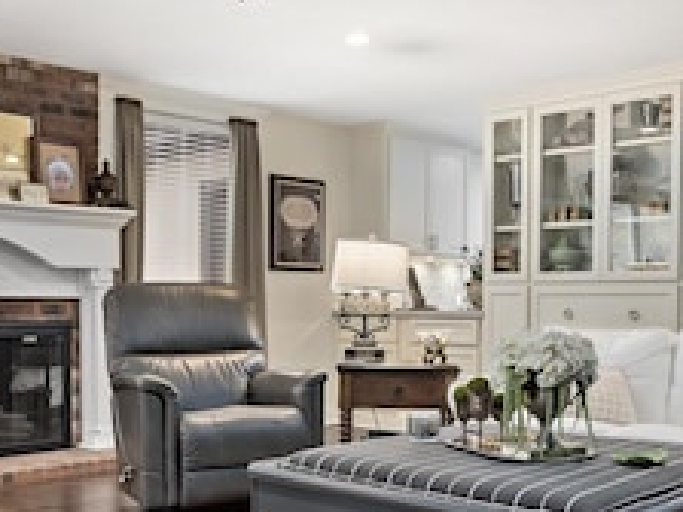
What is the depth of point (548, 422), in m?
2.580
